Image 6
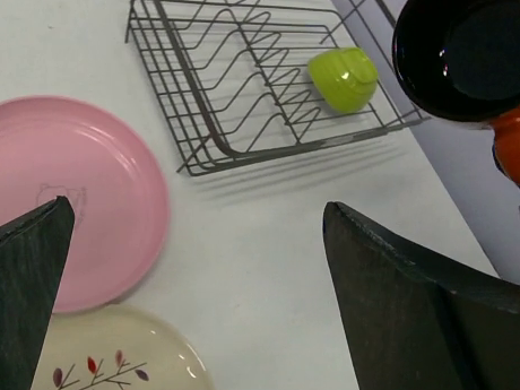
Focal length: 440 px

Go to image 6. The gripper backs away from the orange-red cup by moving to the left.
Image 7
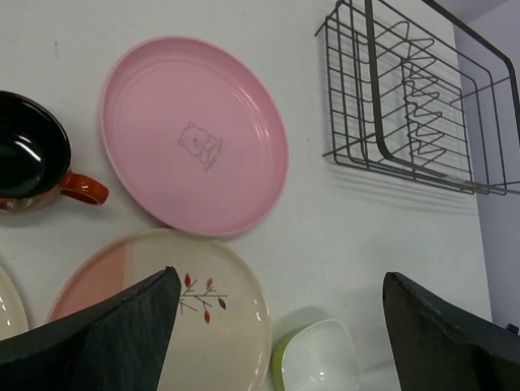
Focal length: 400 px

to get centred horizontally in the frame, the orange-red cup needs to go right.
